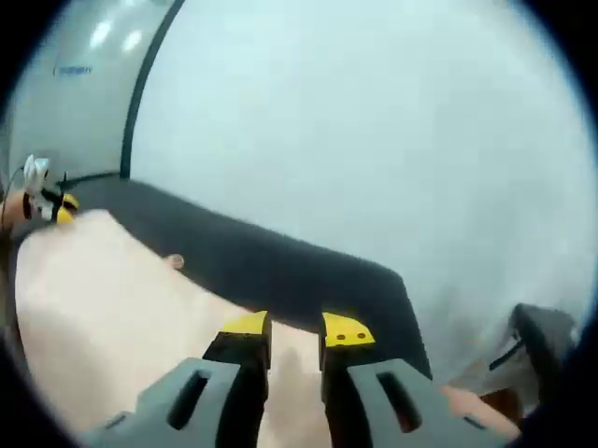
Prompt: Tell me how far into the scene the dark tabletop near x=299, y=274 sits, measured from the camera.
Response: 37.5 cm from the camera.

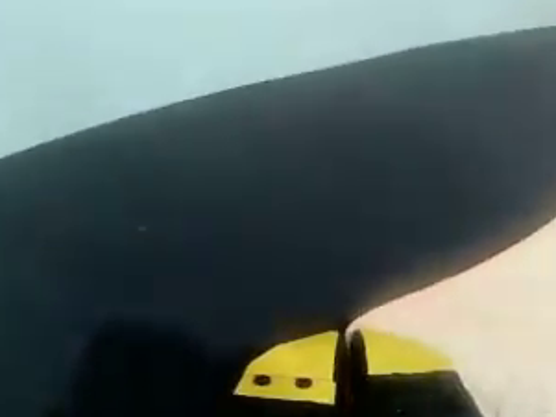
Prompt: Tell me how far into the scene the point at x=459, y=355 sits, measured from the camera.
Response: 13.7 cm from the camera.

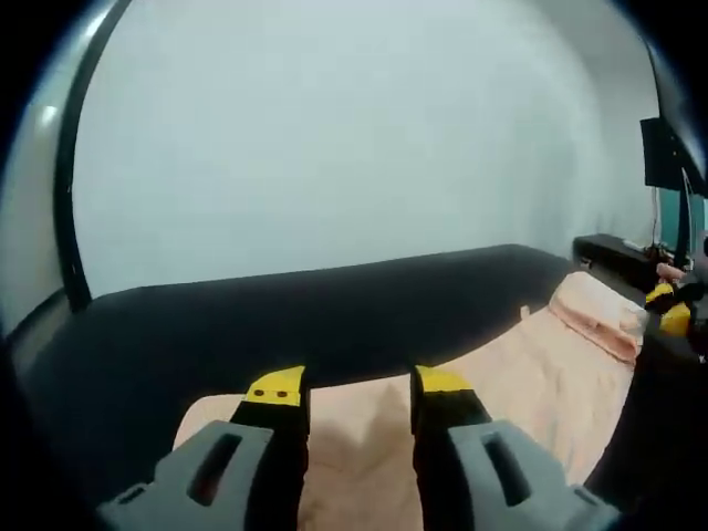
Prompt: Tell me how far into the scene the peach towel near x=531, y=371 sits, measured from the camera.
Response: 14.9 cm from the camera.

